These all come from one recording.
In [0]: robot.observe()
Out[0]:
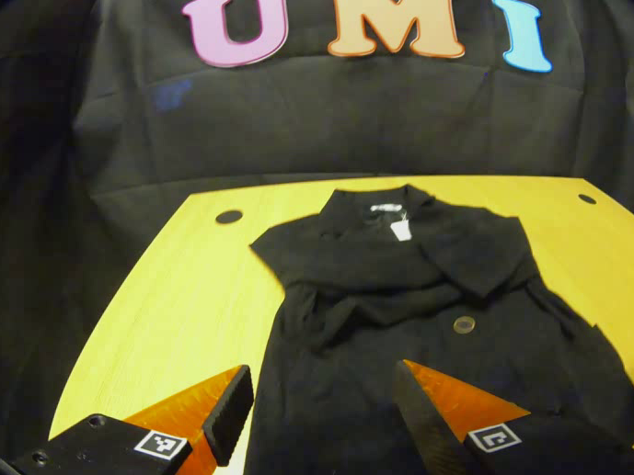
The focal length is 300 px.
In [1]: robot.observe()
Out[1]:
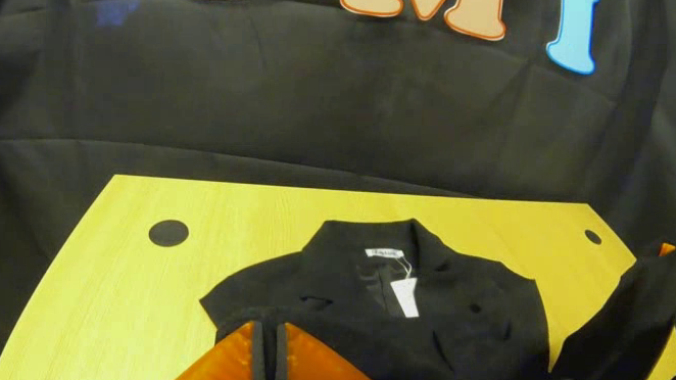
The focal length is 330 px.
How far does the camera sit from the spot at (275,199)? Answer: 0.462m
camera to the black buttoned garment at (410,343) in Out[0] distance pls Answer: 0.226m
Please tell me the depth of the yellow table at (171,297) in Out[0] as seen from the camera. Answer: 0.323m
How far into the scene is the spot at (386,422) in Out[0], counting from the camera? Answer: 0.162m
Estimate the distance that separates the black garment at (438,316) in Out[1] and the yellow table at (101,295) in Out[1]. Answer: 0.344m
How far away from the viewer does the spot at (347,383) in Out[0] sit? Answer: 0.198m
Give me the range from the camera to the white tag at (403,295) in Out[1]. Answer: 0.328m
